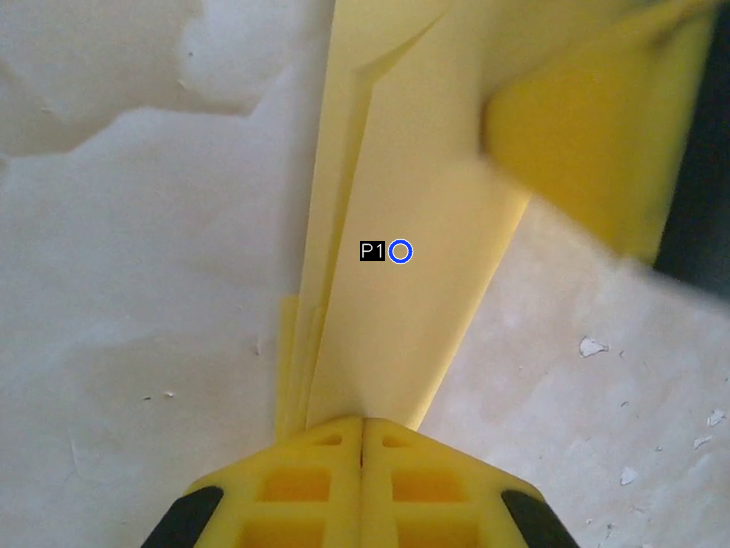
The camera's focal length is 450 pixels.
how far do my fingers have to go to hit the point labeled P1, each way That's 0.7cm to the right, 3.8cm up and 1.1cm forward.
